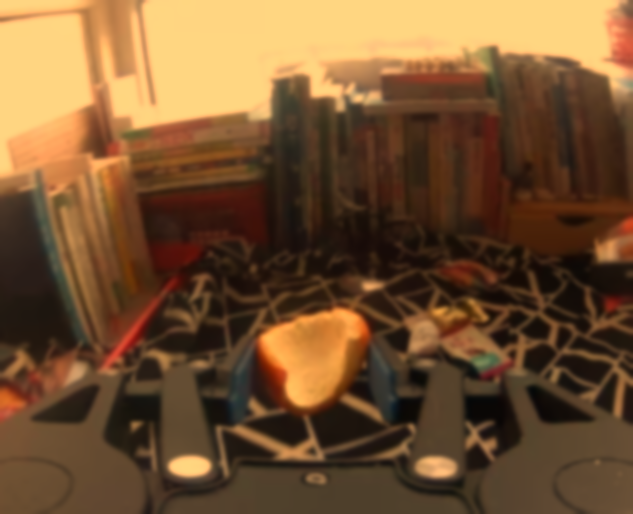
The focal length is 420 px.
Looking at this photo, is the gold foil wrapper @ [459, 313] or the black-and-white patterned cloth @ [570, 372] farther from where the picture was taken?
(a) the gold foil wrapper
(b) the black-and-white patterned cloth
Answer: a
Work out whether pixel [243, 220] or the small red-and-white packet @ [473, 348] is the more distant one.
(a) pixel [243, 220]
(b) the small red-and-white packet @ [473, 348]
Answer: a
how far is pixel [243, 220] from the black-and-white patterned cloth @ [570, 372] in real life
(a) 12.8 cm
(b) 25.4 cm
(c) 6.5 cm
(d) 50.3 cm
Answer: d
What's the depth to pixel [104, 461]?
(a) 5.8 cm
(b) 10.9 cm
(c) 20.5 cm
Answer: a
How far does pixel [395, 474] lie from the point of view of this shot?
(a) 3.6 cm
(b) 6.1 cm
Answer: b
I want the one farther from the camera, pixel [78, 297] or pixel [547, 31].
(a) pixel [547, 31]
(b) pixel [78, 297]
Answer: a
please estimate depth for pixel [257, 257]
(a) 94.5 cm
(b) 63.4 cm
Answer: b
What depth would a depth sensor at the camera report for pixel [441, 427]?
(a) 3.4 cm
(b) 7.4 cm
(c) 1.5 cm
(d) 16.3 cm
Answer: b
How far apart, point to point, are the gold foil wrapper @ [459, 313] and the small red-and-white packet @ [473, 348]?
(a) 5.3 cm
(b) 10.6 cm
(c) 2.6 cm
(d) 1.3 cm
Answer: a
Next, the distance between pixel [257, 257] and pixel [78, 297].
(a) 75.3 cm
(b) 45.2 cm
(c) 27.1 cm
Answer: c
